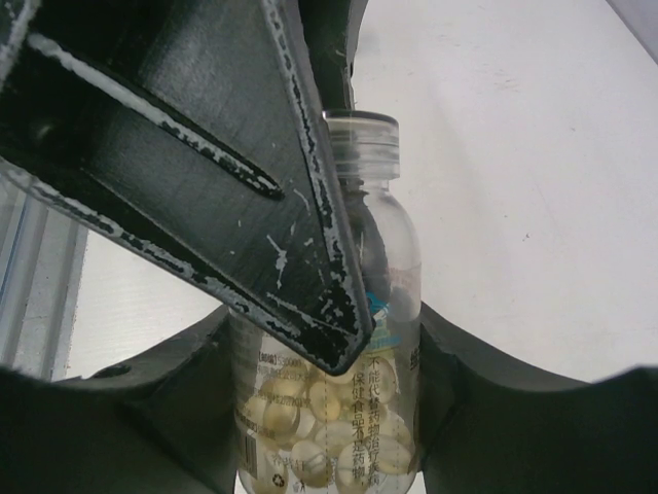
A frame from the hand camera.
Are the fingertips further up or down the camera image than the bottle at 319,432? up
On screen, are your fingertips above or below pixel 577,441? above
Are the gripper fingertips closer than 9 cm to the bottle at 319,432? yes
